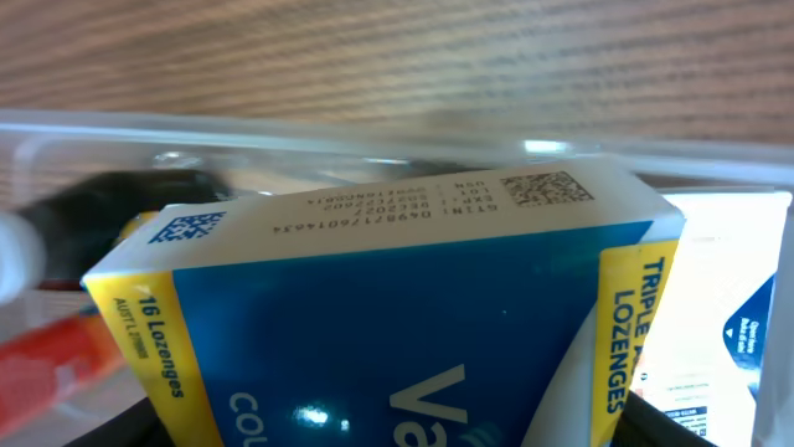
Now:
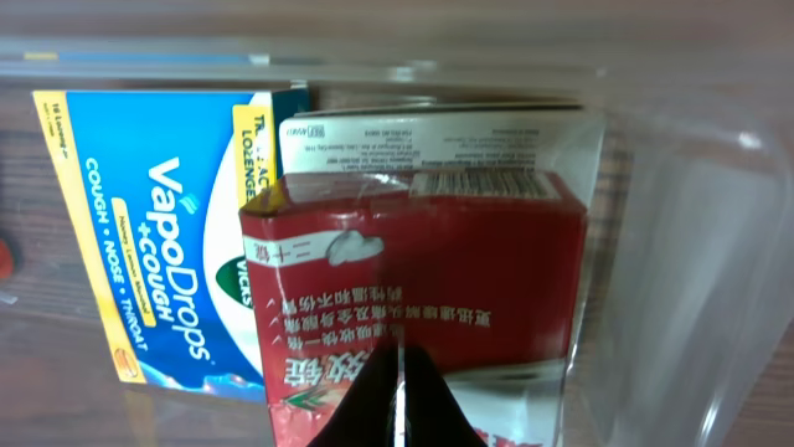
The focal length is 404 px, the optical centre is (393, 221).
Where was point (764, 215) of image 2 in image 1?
out of view
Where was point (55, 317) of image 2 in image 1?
hidden
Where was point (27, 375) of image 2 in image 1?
hidden
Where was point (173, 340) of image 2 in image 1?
hidden
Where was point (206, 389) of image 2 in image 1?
hidden
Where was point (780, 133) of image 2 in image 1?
out of view
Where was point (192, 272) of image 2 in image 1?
hidden
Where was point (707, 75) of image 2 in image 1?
out of view
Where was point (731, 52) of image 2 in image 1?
out of view
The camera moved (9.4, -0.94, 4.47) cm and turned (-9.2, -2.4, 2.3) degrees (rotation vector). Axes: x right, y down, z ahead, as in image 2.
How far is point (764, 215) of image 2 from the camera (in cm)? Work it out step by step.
Same point in image 1: out of view, so can't triangulate
Estimated depth ≈ 12.6 cm
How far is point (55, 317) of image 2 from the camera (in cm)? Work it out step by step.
Same point in image 1: hidden, so can't triangulate
Estimated depth ≈ 20.4 cm
